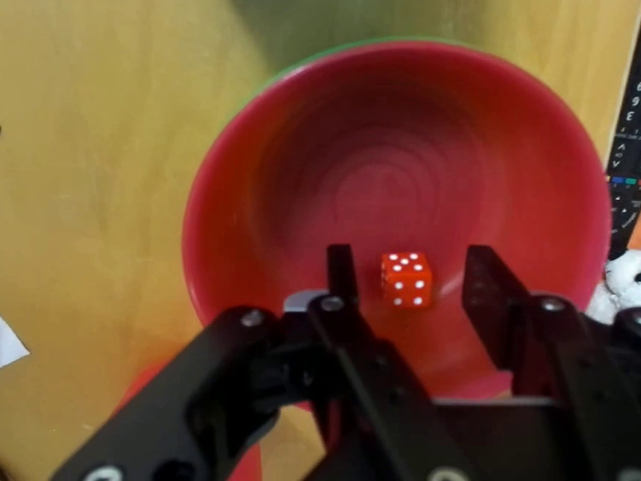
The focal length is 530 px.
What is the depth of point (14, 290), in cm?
21.3
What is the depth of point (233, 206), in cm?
17.4
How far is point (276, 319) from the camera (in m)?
0.121
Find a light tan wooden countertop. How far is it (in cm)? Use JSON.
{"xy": [81, 176], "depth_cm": 19.4}
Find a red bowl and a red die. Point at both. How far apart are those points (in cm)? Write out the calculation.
Red bowl: pixel (378, 138), depth: about 18.2 cm
Red die: pixel (407, 280), depth: about 18.7 cm
Offset in the image plane: about 5.0 cm
Depth offset = 18.7 - 18.2 = 0.5 cm
Straight-line distance = sqrt(offset in the image plane^2 + depth offset^2) = sqrt(5.0^2 + 0.5^2) = 5.0 cm
